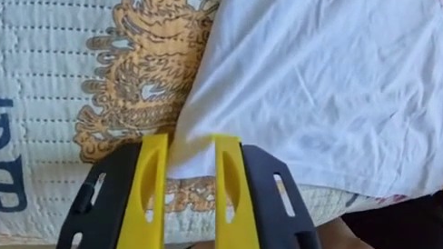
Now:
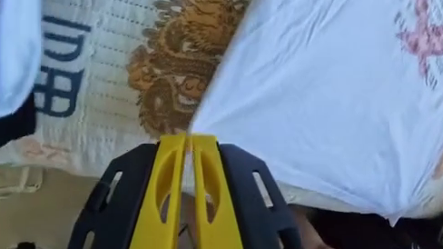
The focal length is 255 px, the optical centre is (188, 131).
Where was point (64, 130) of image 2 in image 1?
[26, 222]
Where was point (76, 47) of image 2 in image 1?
[3, 130]
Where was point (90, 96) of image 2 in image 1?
[38, 184]
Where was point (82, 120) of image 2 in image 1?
[40, 211]
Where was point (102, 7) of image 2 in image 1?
[18, 68]
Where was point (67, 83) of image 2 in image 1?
[7, 175]
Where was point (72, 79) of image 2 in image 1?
[10, 170]
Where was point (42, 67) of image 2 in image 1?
out of view
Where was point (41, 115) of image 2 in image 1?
out of view
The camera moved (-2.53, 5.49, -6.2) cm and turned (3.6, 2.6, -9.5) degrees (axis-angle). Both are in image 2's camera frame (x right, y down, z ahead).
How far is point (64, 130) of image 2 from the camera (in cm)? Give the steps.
Match in image 1: (26, 222)
Lens distortion: too large to triangulate
Depth by eye ~ 20.8 cm
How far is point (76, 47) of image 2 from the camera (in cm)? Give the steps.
Match in image 1: (3, 130)
Lens distortion: too large to triangulate
Depth by eye ~ 18.6 cm
